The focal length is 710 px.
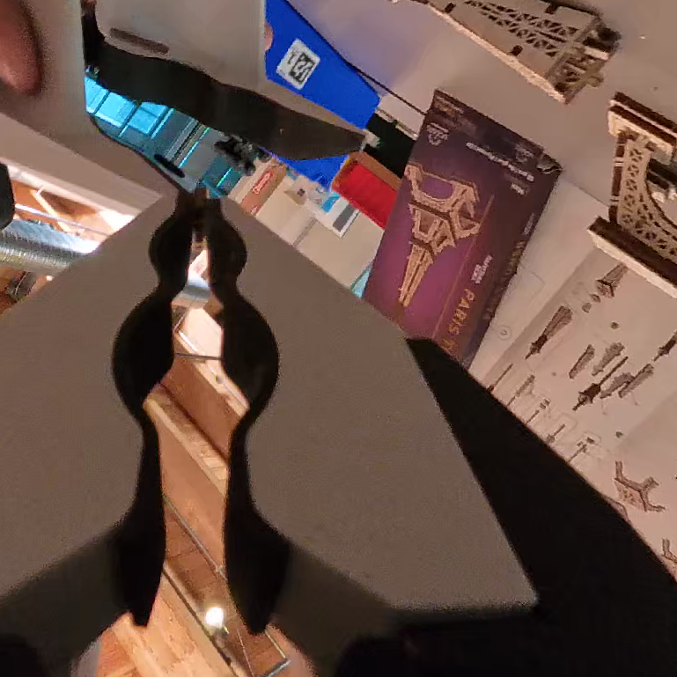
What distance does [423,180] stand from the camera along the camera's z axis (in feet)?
1.591

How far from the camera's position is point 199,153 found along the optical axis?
4.417 meters

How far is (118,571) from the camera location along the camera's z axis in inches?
2.73

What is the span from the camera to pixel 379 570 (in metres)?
0.071

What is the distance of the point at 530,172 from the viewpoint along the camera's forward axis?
42.7cm

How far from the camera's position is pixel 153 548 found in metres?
0.077

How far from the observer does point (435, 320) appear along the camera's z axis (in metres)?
0.507

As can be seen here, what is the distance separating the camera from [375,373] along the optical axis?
9.4 cm

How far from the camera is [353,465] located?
8.2cm
